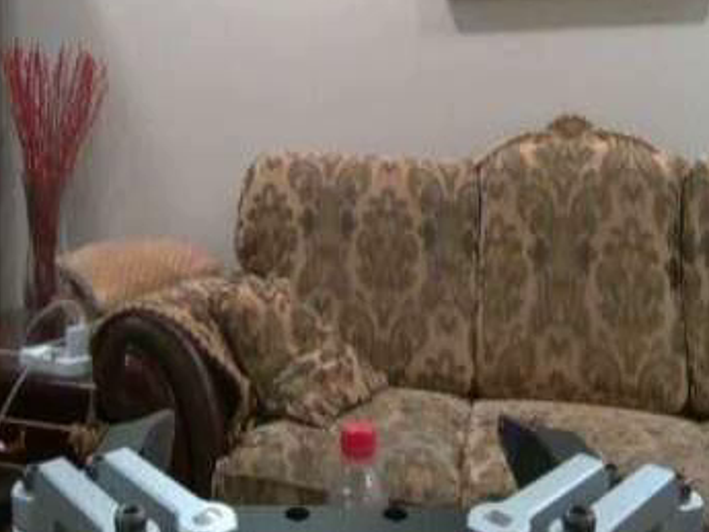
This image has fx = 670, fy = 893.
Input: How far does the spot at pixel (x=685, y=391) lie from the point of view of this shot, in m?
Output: The spot at pixel (x=685, y=391) lies at roughly 1.79 metres from the camera.
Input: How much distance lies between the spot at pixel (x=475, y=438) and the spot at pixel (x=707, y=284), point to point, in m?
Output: Straight-line distance, the spot at pixel (x=475, y=438) to the spot at pixel (x=707, y=284): 0.73 metres.
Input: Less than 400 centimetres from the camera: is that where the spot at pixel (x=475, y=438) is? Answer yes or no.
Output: yes
